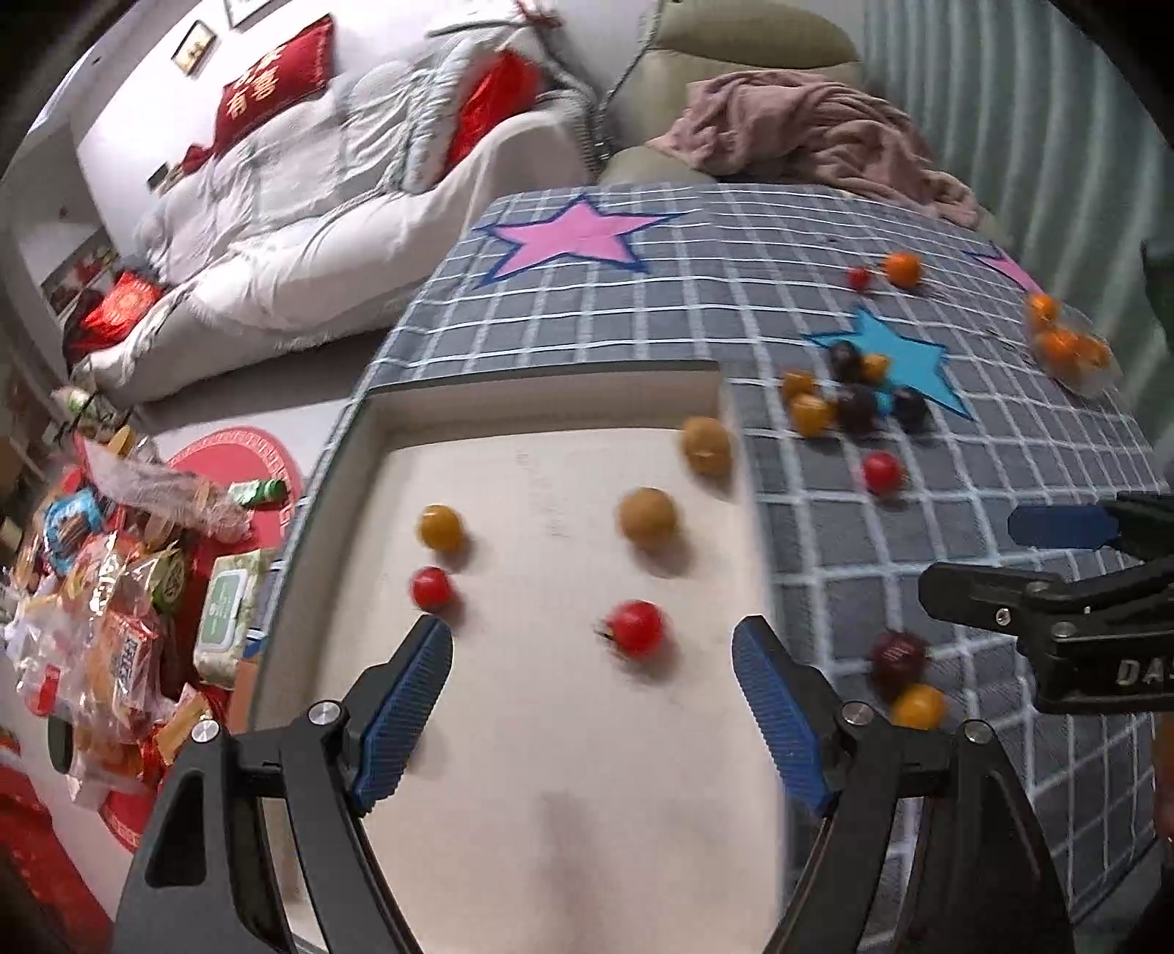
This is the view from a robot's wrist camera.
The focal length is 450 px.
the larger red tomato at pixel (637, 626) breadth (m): 0.021
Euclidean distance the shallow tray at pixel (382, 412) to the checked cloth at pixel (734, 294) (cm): 26.5
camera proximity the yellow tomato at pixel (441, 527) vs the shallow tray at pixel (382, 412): yellow tomato
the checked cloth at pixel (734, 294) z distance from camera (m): 0.309
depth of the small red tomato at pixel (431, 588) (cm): 18.0
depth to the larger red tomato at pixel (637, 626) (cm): 15.9
